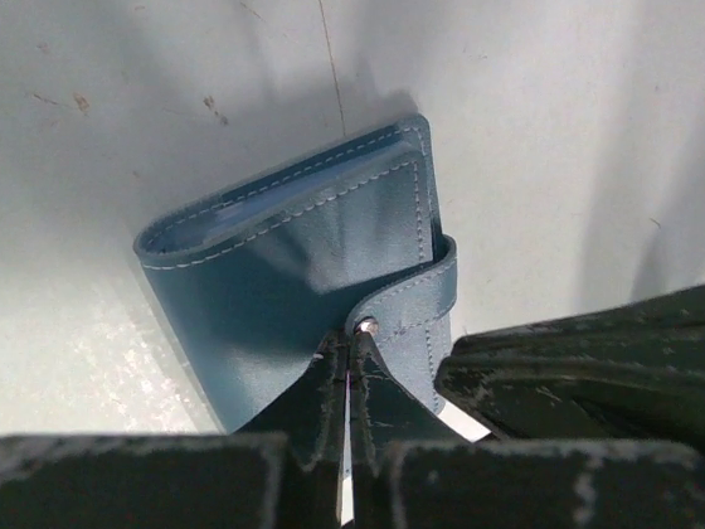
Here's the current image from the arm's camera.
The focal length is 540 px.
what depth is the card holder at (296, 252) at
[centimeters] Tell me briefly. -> The camera sees the card holder at (296, 252) at a depth of 12.9 cm.
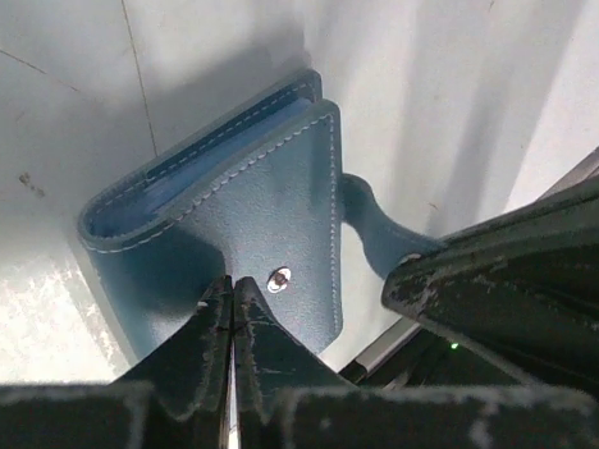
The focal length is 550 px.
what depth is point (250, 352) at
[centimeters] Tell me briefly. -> The camera sees point (250, 352) at a depth of 9.3 cm.
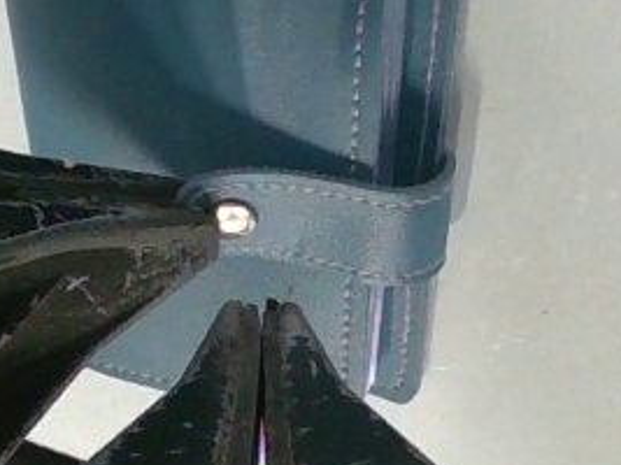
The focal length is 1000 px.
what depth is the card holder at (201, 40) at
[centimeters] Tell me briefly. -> The camera sees the card holder at (201, 40) at a depth of 16.1 cm.
